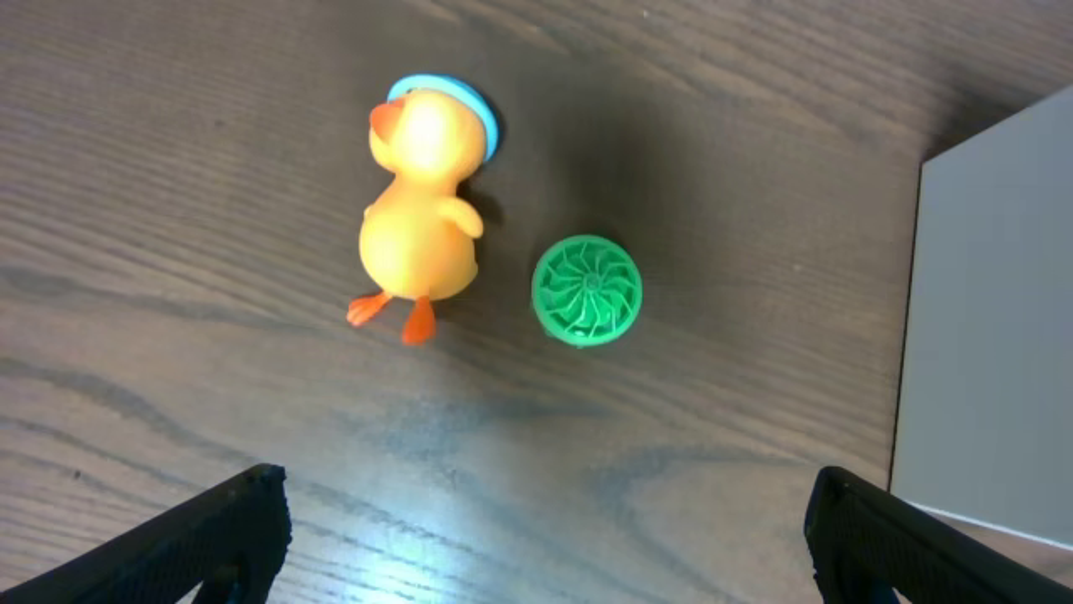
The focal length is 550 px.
width (the green toy seen at (587, 275)): 2.0 inches
Euclidean the duck seen at (433, 128)–the green toy seen at (587, 275): 3.7 inches
the green toy seen at (587, 275) z distance from camera: 9.8 inches
